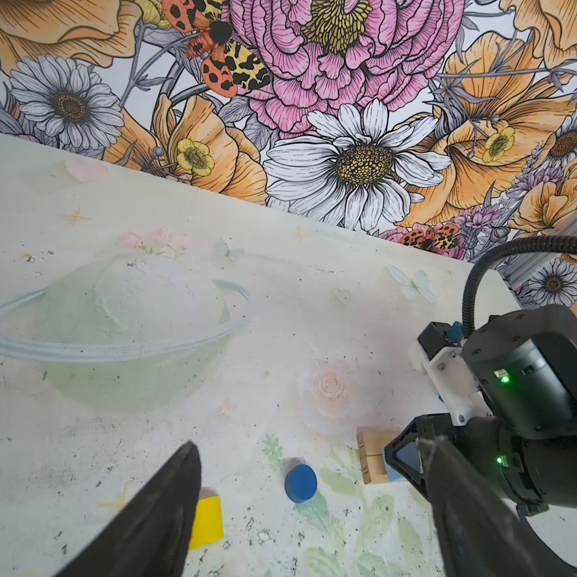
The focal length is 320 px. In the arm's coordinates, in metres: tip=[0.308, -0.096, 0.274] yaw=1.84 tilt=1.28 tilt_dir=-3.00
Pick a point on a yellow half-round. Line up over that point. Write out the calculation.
Yellow half-round: at (206, 520)
Going straight down, the gripper lands at: (181, 571)
Error right in the picture ≈ 0.010 m
Error up in the picture ≈ 0.030 m
Picture right, in the arm's axes = (cos(yaw), sin(yaw)) = (cos(1.84), sin(1.84)) = (-0.266, 0.964)
Picture up, in the arm's axes = (-sin(yaw), cos(yaw)) = (-0.964, -0.266)
Move = error right × picture right + error up × picture up = 0.010 × (-0.266, 0.964) + 0.030 × (-0.964, -0.266) = (-0.032, 0.002) m
Target = tip + move = (0.308, -0.096) + (-0.032, 0.002) = (0.276, -0.094) m
Length of the move = √((-0.032)² + 0.002²) = 0.032 m
Lined up to begin with (within 0.02 m)? 0.032 ≥ 0.02, so no
